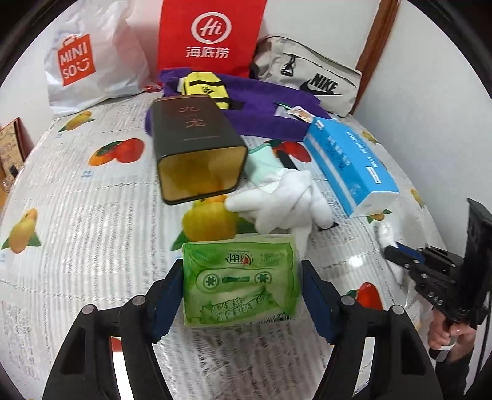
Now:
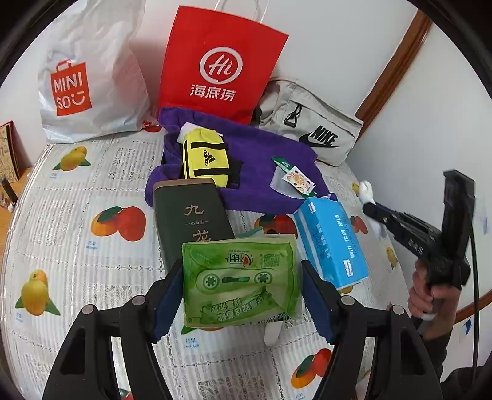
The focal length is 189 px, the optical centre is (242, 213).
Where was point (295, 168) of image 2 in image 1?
[299, 107]
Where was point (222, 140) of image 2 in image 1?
[220, 79]
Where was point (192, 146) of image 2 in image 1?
[191, 84]
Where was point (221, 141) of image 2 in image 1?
[219, 80]
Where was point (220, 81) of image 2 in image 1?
[213, 41]
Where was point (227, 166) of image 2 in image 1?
[226, 96]
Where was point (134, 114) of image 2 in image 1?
[135, 77]
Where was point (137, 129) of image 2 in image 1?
[139, 91]
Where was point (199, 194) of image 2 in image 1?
[196, 101]
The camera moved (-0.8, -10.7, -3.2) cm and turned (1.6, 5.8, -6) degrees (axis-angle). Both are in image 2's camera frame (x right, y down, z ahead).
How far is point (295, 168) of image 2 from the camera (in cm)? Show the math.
In image 1: (299, 107)
Lens distortion: too large to triangulate
Estimated depth: about 39.7 cm
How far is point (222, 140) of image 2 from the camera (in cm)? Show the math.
In image 1: (220, 79)
Lens distortion: too large to triangulate
Estimated depth: about 30.5 cm
